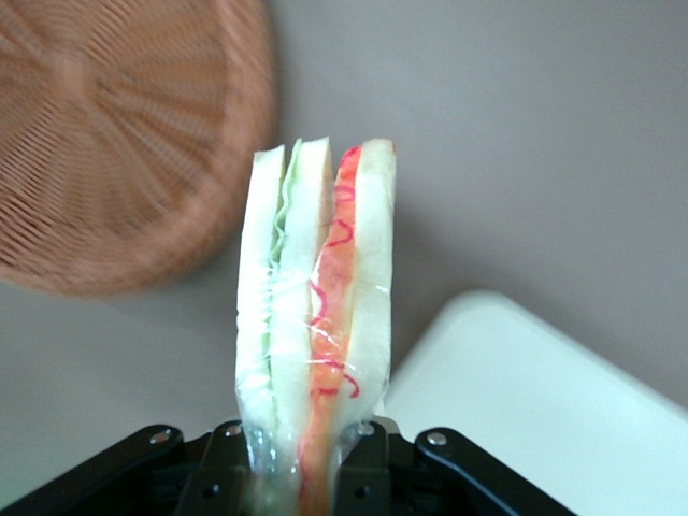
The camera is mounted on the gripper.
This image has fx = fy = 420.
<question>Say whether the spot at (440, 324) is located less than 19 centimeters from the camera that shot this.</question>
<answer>no</answer>
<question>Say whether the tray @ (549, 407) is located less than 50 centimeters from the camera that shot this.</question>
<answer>yes</answer>
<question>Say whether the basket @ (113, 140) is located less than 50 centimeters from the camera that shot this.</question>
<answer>yes</answer>
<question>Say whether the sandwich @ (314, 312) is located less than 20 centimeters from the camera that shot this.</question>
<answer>yes</answer>
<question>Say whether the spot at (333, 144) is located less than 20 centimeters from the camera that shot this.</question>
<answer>no</answer>
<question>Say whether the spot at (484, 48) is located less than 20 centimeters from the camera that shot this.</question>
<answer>no</answer>
